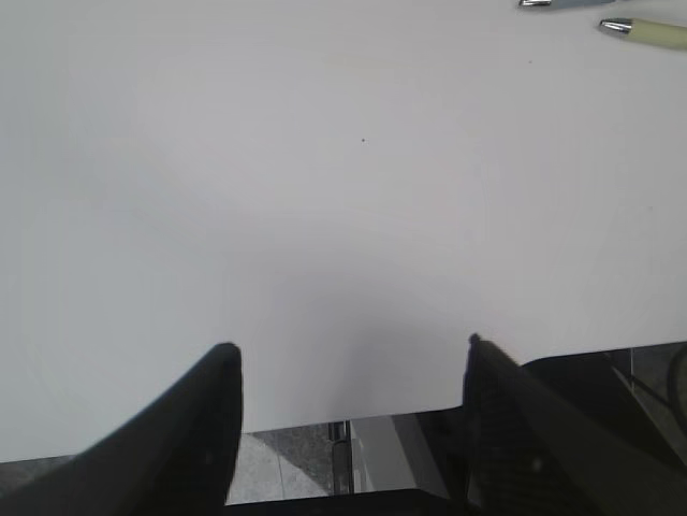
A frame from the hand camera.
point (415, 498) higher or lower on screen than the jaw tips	lower
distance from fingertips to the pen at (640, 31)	29.7 centimeters
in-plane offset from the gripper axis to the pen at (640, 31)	right: 16.9 centimeters, up: 7.5 centimeters
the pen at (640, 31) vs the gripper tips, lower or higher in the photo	higher
